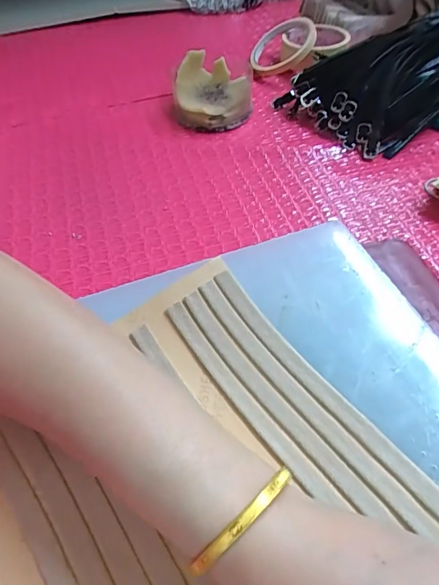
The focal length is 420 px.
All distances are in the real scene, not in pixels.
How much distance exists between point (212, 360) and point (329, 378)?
70mm

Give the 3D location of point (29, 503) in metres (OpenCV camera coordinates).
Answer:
(-0.094, 0.105, 0.206)

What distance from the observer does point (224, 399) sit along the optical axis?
23.8cm

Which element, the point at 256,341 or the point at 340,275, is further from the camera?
the point at 340,275

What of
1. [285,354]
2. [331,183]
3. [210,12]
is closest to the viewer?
[285,354]

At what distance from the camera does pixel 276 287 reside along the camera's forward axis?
0.285m

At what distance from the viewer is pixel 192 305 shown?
0.843 feet

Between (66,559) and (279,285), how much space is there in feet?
0.638

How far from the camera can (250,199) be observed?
41.0cm

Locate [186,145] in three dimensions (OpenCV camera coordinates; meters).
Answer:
(-0.037, -0.165, 0.468)

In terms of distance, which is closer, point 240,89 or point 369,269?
point 369,269

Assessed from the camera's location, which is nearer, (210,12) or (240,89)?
(240,89)

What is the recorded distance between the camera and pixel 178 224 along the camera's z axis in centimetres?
39.1

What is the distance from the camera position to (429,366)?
24.9 centimetres

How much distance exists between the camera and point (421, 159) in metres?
0.440

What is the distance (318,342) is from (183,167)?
26.4 cm

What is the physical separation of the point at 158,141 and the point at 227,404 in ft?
1.132

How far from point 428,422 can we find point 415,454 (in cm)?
2.1

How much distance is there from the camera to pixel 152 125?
1.683 feet

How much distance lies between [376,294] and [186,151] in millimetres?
275

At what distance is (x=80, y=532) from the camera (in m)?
0.201

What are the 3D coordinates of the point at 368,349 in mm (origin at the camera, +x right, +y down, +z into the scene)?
(92, 35, 257)

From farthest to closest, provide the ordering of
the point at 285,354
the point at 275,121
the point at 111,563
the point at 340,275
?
the point at 275,121 → the point at 340,275 → the point at 285,354 → the point at 111,563
